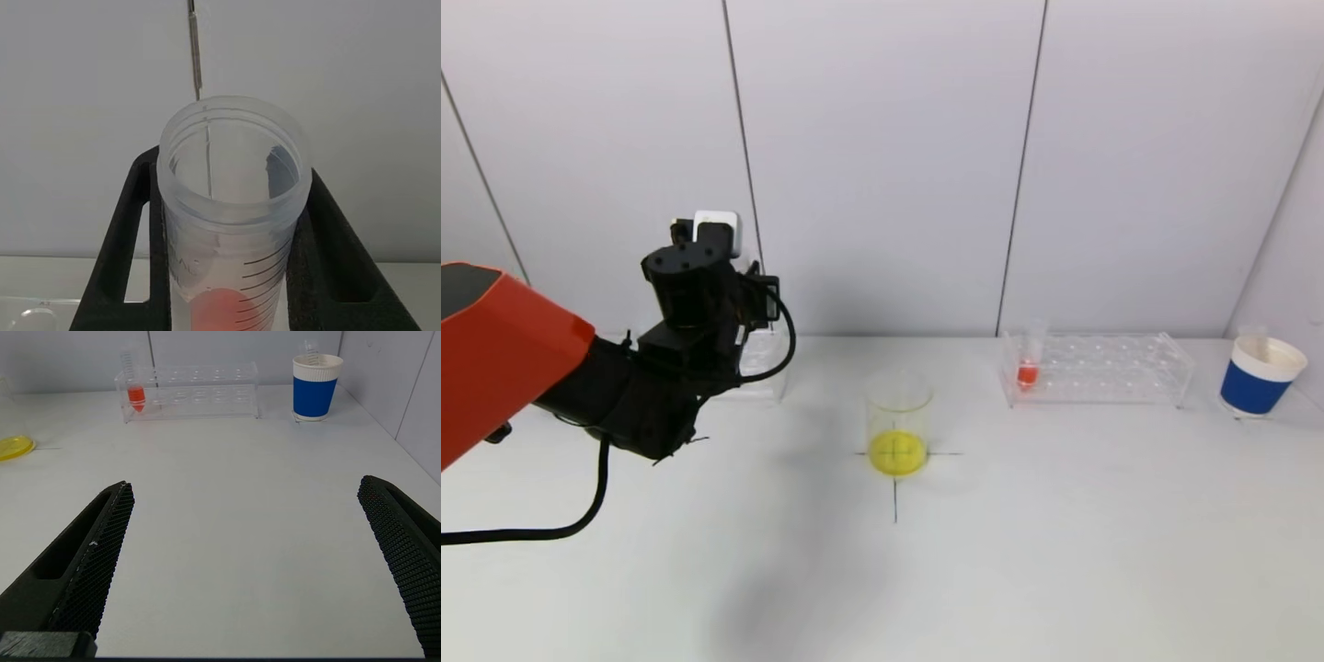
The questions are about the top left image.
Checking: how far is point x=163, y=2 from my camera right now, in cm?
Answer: About 26.1 centimeters
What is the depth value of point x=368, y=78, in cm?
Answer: About 28.6 centimeters
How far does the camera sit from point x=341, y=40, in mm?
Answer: About 272 millimeters
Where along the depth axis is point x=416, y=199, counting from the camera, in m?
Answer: About 0.342 meters
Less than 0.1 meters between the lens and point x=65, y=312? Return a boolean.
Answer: False
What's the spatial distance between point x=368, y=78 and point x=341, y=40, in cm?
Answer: About 3.1 centimeters
